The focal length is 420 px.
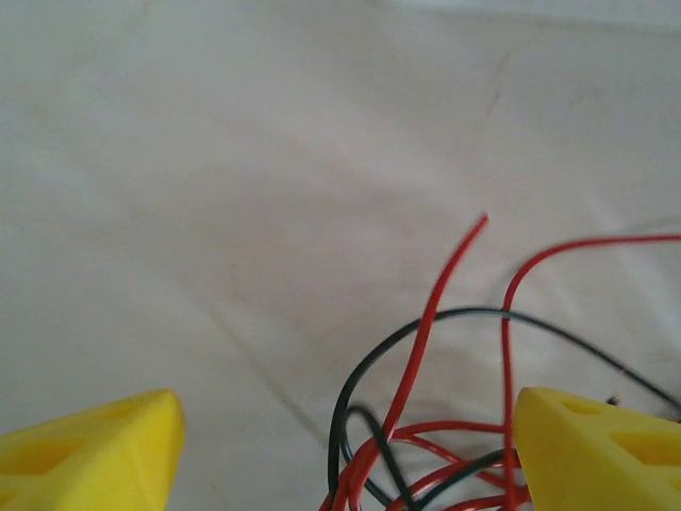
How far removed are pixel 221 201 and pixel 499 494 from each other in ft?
0.506

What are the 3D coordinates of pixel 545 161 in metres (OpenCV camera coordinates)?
(0.093, -0.042, 0.189)

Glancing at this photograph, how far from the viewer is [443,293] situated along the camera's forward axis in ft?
0.556

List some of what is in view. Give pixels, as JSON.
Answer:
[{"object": "cables", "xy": [426, 468]}]

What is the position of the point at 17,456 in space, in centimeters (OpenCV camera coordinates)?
(-5.2, 3.3, 6.7)

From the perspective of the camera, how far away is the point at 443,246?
0.570ft

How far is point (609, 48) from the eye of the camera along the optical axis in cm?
20.7

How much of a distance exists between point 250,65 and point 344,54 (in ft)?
0.137

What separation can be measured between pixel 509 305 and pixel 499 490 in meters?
0.070

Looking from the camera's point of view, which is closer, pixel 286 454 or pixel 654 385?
pixel 286 454

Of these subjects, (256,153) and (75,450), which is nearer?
(75,450)

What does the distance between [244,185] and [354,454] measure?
0.110 meters

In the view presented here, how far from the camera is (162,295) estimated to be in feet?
0.508

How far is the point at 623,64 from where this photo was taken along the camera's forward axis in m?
0.206

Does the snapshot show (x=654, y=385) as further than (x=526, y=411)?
Yes

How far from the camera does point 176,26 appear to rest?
7.03 inches

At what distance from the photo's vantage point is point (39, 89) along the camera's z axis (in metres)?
0.165

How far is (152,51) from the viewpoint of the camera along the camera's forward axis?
0.573 feet
